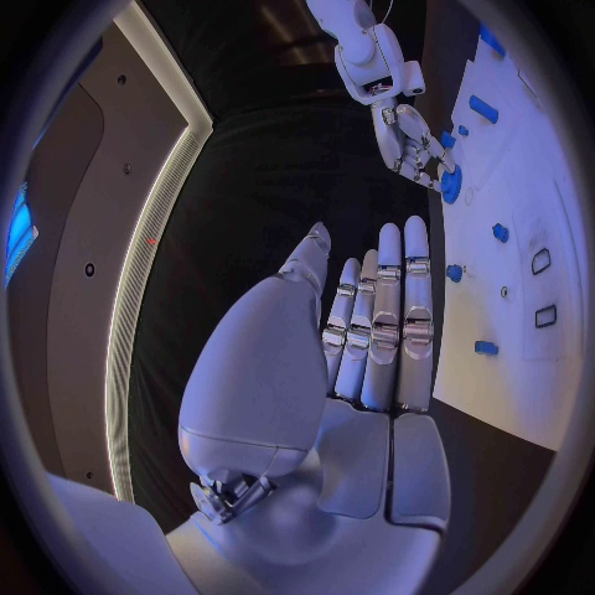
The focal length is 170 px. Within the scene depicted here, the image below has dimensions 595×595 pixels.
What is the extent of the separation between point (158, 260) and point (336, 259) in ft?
4.360

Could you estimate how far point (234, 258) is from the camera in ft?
2.615

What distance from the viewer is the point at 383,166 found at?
2.171 feet

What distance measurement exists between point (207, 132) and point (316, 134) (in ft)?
4.211

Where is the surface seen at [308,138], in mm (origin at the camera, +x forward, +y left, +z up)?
(838, -46, 764)

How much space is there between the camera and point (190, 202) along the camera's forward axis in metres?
1.065

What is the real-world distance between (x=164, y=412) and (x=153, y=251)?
984 mm

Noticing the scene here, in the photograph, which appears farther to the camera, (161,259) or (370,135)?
(161,259)

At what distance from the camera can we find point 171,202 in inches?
44.42

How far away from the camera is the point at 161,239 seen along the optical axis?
109.9 cm

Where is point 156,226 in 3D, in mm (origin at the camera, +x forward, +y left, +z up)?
(1050, 1175, 478)

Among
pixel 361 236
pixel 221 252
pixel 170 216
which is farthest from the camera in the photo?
pixel 170 216

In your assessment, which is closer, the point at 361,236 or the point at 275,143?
the point at 361,236

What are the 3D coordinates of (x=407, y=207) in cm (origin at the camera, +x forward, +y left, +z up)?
(59.4, -44.9, 30.8)

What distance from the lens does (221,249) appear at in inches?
33.03

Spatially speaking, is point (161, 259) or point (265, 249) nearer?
point (265, 249)

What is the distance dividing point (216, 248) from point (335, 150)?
769mm

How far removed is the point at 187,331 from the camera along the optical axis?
80.2cm

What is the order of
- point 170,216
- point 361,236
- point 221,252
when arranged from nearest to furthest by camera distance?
point 361,236
point 221,252
point 170,216

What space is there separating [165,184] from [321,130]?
1.297 m

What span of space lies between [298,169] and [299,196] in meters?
0.162

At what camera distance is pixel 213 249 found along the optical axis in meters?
0.858

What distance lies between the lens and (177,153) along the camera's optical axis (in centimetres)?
107.9
